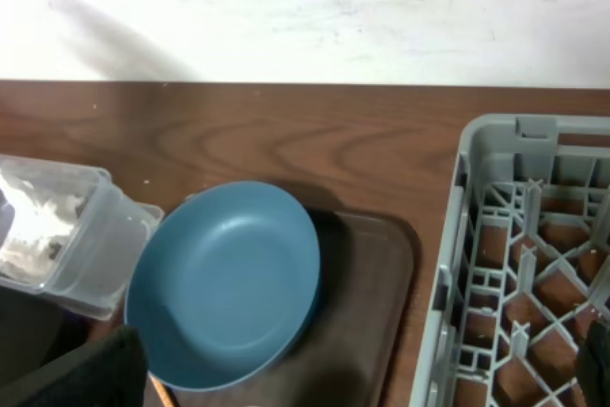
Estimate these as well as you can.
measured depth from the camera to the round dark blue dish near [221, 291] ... 454 mm
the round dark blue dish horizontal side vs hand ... left
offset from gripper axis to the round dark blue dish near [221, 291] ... left by 140 mm; down by 203 mm
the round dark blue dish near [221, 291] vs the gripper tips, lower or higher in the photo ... higher
